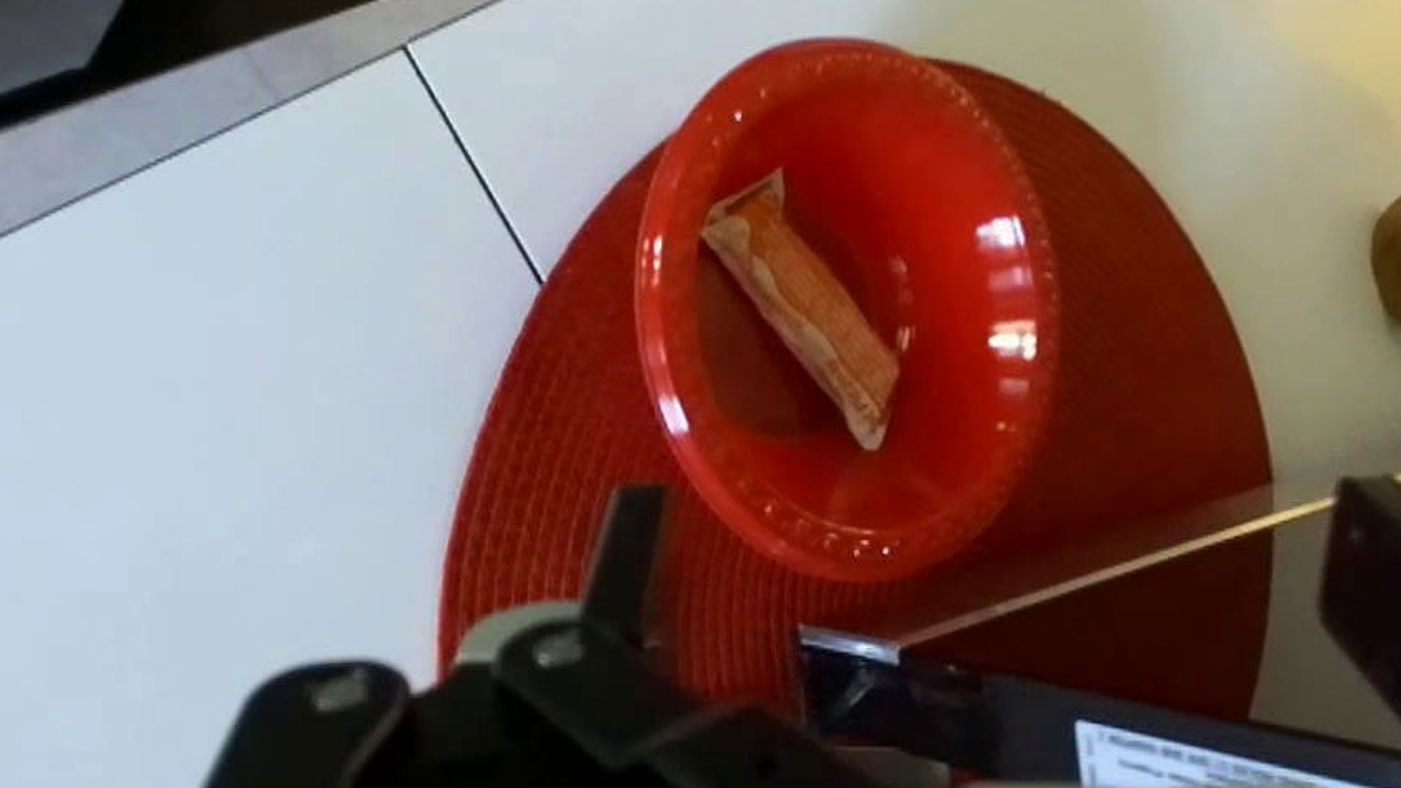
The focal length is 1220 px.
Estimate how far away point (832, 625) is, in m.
0.355
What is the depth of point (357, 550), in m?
0.295
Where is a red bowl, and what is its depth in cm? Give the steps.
Position in the image: (838, 112)
Edge pixels: (847, 40), (847, 580)
Span in the image = 580 − 40 = 540 px
Physical span ≈ 14.3 cm
Depth = focal length × physical span ÷ span in the image = 1220 × 14.3 ÷ 540 = 32.3 cm
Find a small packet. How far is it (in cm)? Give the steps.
Position in the image: (787, 279)
Edge pixels: (735, 194), (884, 433)
Span in the image = √((884 − 735)² + (433 − 194)²) = 282 px
Physical span ≈ 8.5 cm
Depth = focal length × physical span ÷ span in the image = 1220 × 8.5 ÷ 282 = 36.8 cm
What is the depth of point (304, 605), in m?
0.288
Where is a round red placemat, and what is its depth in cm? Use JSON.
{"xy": [1148, 445], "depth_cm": 47.2}
